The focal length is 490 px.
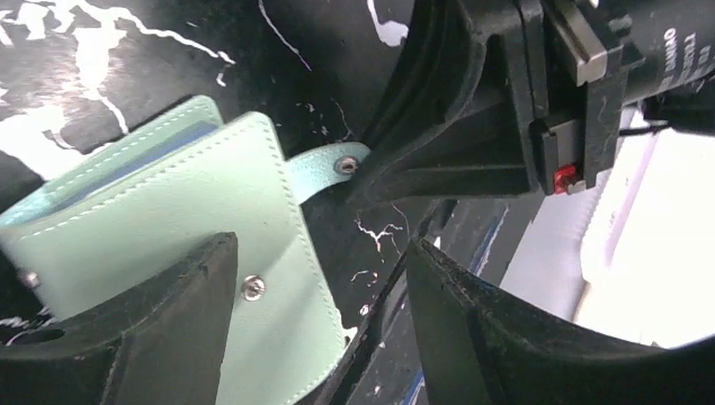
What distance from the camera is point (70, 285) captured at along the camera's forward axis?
124 mm

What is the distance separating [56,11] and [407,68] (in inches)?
4.42

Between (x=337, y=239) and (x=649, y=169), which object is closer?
(x=337, y=239)

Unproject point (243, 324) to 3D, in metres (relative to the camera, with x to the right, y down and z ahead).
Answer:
(-0.038, 0.041, 0.161)

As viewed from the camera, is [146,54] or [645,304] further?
[645,304]

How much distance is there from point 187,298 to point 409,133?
0.10m

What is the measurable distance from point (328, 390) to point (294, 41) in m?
0.18

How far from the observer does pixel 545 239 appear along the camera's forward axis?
49.4 cm

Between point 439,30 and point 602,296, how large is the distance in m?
0.61

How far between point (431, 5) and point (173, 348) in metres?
0.12

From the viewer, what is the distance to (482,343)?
3.16 inches

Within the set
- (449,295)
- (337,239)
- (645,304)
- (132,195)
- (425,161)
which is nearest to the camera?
(449,295)

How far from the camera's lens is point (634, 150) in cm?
68.3

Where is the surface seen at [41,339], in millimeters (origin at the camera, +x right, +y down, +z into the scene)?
(-48, 21, 71)

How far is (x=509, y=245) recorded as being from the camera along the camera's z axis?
0.42 meters

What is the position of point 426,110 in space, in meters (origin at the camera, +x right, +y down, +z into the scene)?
(0.023, -0.031, 0.165)

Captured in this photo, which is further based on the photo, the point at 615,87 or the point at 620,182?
the point at 620,182

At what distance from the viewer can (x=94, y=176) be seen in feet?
0.45

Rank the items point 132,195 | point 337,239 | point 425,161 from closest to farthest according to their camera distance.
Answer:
point 132,195 → point 425,161 → point 337,239

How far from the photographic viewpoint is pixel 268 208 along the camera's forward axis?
159mm

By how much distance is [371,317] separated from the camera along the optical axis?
27.7 cm

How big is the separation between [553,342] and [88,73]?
0.13 metres

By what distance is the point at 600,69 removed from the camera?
11.7cm
